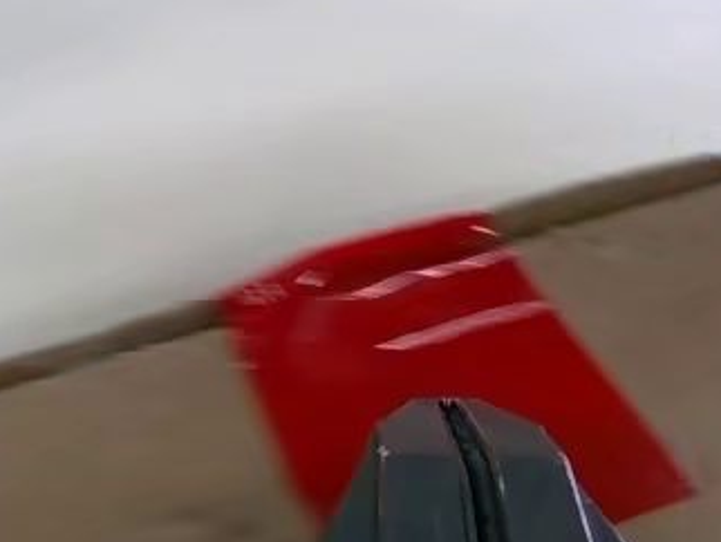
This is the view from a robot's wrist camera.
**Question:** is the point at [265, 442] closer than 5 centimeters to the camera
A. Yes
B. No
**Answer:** B

